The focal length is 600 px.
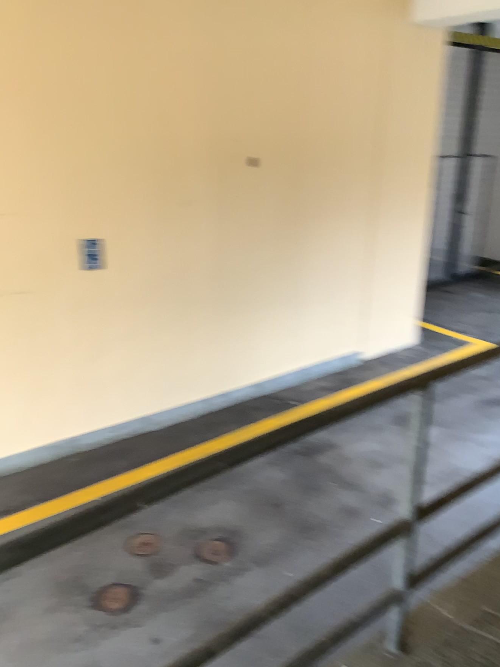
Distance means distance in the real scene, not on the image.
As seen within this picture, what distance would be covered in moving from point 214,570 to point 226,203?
9.20 ft

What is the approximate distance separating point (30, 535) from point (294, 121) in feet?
15.1

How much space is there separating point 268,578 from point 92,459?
1848 millimetres

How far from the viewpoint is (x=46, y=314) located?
4.37 metres

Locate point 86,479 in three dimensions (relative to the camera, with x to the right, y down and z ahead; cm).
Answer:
(-121, 108, 446)

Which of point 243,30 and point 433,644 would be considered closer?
point 433,644

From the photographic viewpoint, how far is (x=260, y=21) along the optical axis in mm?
4700

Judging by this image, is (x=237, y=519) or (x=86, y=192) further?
(x=86, y=192)

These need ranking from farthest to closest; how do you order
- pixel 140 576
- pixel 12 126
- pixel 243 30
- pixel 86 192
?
pixel 243 30 > pixel 86 192 > pixel 12 126 > pixel 140 576

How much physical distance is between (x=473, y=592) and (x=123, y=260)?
3355mm

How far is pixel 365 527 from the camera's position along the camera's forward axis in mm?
3860

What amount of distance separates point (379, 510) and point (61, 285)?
274 cm

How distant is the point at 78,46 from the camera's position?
400 cm

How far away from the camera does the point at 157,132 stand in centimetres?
446

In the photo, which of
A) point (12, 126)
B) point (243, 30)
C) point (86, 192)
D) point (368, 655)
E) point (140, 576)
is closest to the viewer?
point (368, 655)

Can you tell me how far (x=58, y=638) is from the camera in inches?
120

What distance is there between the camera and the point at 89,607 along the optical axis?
325 cm

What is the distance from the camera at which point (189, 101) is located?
4.54 meters

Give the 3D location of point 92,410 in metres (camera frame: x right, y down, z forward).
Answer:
(-1.25, 0.61, 4.77)

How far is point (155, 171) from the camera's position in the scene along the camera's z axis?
453cm

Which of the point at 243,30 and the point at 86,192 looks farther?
the point at 243,30

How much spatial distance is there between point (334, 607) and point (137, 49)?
12.5 feet

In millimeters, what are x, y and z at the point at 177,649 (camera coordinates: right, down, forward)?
(-361, 1582, 3001)
